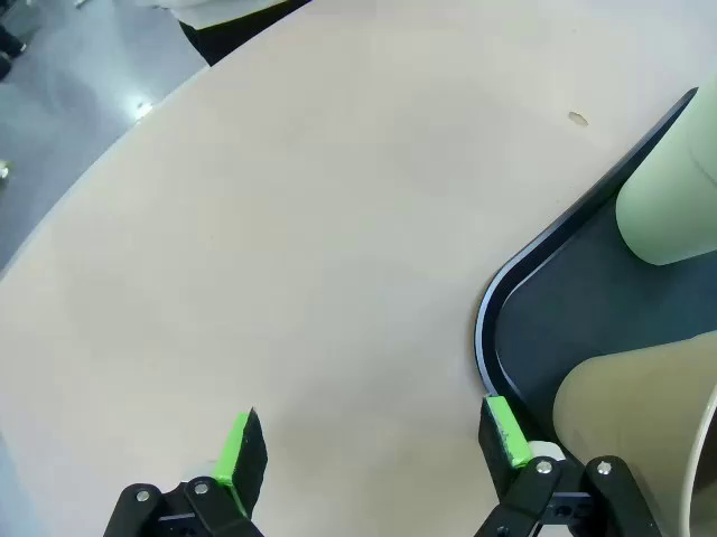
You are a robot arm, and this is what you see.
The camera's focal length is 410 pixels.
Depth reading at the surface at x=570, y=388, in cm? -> 19.8
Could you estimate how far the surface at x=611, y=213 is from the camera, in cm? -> 23.4
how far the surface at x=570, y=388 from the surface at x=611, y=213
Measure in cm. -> 12.2
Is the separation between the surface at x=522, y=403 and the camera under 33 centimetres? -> Yes.
